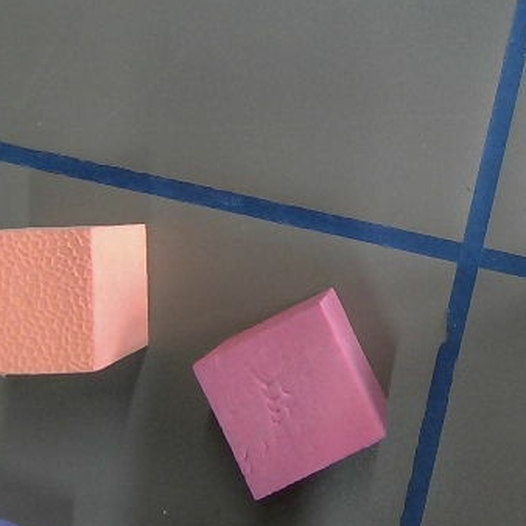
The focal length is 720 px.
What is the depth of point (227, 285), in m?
0.356
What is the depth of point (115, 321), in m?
0.319
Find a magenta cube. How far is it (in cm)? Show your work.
Pixel: (291, 389)
Endpoints: (261, 324), (328, 466)
Size in pixels = √((328 - 261)² + (466 - 324)²) = 157 px
Real size ≈ 6.4 cm
Depth = focal length · real size / size in pixels = 720 · 6.4 / 157 = 29.4 cm
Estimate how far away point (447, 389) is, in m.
0.349
